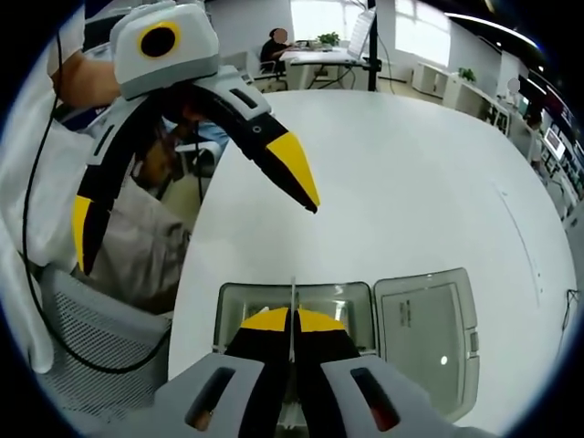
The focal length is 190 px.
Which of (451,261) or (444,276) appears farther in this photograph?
(451,261)

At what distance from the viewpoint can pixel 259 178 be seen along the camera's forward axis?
0.906 ft

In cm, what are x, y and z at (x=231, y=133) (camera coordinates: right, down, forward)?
(-4.2, -6.1, 11.6)

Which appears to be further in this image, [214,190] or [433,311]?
[214,190]

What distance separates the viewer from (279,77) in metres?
2.910

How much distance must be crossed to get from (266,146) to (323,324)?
0.329 feet

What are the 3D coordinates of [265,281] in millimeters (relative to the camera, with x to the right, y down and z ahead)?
(-27, 58, 186)

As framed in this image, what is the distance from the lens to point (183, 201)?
1286 mm

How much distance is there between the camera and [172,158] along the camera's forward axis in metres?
0.837

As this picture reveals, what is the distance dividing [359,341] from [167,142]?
1.048 m

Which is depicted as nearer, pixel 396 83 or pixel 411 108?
pixel 411 108

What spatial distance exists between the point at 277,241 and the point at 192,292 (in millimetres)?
113

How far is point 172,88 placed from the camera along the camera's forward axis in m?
0.094

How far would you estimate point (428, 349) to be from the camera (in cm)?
10.8

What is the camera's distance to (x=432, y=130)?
0.345m

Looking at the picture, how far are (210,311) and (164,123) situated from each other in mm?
898

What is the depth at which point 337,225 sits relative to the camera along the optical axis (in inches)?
8.51
